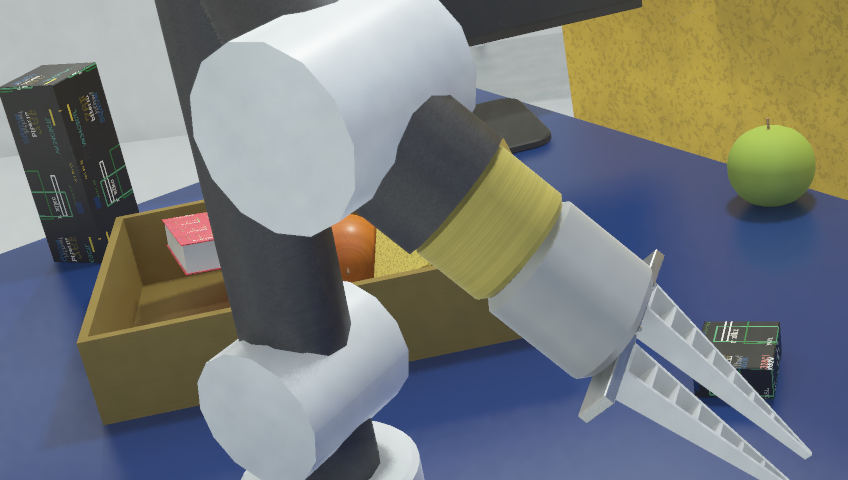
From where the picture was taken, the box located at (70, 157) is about 49.6 inches away.
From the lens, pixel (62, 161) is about 49.9 inches away.
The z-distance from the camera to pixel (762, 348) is 34.9 inches.
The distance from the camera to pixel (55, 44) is 169.0 inches.
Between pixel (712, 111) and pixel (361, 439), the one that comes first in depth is pixel (361, 439).
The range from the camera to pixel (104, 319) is 41.1 inches.
